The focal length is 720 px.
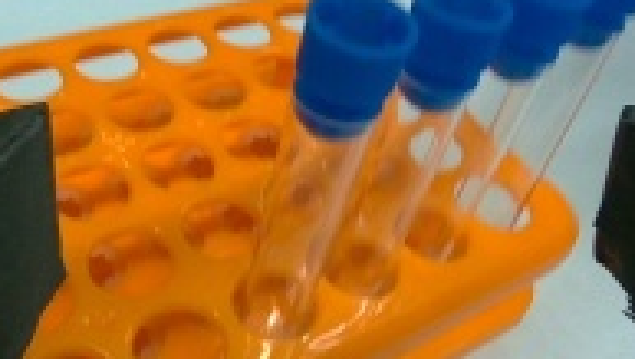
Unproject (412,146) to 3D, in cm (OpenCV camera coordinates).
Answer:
(1.7, -0.6, 13.5)

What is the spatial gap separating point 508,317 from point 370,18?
0.393ft

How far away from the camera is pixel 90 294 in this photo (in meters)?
0.144

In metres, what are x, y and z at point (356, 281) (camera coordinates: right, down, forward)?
(0.008, 0.022, 0.160)

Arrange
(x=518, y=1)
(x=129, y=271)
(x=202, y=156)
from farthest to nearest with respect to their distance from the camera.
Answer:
1. (x=202, y=156)
2. (x=129, y=271)
3. (x=518, y=1)

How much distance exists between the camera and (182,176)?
0.178 m

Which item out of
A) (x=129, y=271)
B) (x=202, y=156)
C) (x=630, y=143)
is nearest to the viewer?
(x=630, y=143)

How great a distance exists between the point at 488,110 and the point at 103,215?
8.8cm

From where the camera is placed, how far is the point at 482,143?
0.154 m

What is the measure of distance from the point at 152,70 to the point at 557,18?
0.113 m

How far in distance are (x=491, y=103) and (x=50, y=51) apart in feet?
0.401

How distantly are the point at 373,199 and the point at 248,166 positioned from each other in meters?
0.045

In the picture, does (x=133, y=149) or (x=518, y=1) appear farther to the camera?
(x=133, y=149)

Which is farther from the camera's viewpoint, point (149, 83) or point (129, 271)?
point (149, 83)

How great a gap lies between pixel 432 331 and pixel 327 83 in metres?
0.084

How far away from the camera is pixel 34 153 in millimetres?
85

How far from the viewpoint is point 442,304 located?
6.51 inches

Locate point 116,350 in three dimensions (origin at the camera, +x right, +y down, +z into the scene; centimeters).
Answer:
(-3.9, 3.3, 13.7)

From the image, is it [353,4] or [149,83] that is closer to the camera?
[353,4]

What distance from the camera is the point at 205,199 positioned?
6.62 inches

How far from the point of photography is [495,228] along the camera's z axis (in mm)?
180

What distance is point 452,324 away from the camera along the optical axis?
0.173 metres

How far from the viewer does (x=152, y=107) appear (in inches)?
7.51
